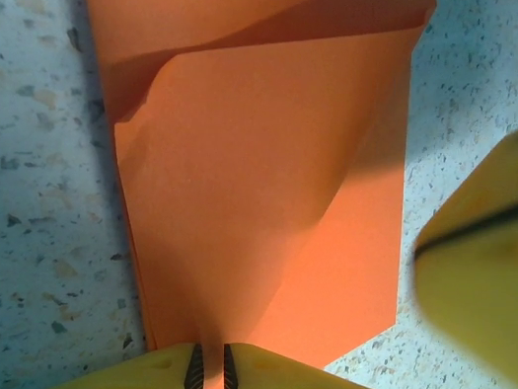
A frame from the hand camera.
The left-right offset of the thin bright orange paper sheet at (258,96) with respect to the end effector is 1 centimetre to the right.
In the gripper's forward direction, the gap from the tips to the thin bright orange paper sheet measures 2 centimetres.
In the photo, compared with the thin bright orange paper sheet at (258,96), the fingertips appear lower.
